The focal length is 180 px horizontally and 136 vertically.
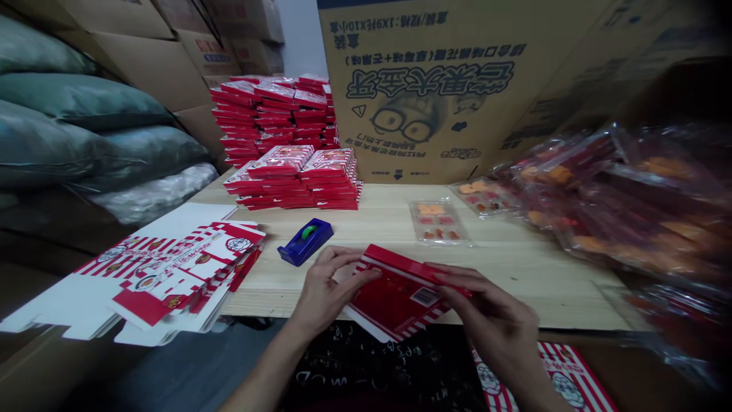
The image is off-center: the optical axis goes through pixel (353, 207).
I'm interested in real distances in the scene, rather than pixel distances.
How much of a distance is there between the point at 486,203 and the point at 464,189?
0.092 m

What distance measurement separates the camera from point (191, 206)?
2.283 ft

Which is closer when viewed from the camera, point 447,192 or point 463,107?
point 463,107

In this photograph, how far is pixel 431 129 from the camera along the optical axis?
52.5 cm

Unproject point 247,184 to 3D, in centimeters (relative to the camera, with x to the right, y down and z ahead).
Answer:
(-32.7, -9.3, 55.8)

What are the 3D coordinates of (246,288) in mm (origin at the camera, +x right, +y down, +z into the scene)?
(-246, 247, 417)

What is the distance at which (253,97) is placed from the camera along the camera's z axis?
2.127 feet

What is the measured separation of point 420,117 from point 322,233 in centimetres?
49.5

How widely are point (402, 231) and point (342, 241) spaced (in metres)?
0.177

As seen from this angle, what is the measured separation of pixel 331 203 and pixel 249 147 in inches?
20.62

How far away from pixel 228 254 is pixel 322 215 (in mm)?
289

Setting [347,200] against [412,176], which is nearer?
[347,200]

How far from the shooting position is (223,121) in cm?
70.1

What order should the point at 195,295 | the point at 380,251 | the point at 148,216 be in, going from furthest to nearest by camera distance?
the point at 148,216 → the point at 195,295 → the point at 380,251

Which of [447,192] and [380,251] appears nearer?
[380,251]

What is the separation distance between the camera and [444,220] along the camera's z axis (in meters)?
0.538

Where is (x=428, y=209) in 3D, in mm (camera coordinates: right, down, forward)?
(241, 10, 584)

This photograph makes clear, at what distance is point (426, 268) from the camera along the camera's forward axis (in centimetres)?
21.3

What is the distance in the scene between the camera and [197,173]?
3.182ft

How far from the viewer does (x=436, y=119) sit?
19.46 inches

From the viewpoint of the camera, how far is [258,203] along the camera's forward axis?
615 mm

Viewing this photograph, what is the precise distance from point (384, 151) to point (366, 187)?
0.195 meters

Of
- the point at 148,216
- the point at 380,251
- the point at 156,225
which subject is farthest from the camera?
the point at 148,216
